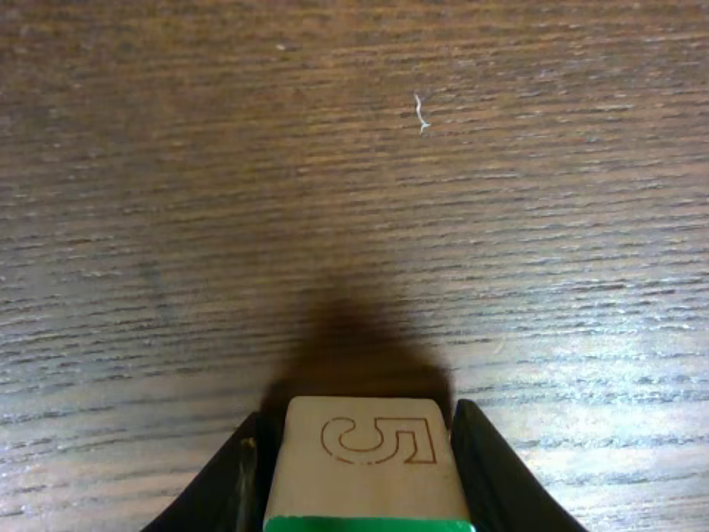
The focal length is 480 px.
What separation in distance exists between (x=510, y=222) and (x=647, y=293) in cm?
3.3

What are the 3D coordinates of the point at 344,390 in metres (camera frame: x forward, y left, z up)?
(0.097, 0.002, -0.025)

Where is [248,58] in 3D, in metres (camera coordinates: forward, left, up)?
(0.078, 0.017, 0.034)

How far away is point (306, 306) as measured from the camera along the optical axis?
0.091 m

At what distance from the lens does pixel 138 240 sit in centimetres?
8.5

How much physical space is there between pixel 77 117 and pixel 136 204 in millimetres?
17

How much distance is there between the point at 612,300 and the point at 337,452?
0.062 m

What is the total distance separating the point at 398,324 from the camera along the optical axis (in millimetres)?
93

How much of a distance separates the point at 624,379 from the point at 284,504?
0.075 metres

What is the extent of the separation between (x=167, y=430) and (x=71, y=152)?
5.6 centimetres

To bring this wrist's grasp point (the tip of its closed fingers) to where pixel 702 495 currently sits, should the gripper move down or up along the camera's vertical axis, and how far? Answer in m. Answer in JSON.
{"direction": "down", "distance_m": 0.020}

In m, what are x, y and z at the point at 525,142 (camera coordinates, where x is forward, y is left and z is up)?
(0.085, -0.030, 0.022)

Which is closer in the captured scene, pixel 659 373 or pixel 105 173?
pixel 105 173

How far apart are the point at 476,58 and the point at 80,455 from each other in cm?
10.7

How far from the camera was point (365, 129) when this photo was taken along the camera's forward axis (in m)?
0.082

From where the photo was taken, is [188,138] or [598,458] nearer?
[188,138]

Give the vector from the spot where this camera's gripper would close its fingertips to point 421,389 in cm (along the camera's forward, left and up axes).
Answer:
(0.3, -1.5, 0.9)

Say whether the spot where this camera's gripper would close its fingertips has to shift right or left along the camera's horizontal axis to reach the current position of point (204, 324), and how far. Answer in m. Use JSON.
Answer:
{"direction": "left", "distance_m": 0.027}

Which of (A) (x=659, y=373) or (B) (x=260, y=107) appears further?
(A) (x=659, y=373)

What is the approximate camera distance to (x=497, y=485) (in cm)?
6.5

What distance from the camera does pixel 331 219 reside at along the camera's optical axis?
87 millimetres

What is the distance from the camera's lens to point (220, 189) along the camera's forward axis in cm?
8.4

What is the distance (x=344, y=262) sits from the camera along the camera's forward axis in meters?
0.089

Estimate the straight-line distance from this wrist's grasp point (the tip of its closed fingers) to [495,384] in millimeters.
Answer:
33

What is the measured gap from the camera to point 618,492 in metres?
0.110
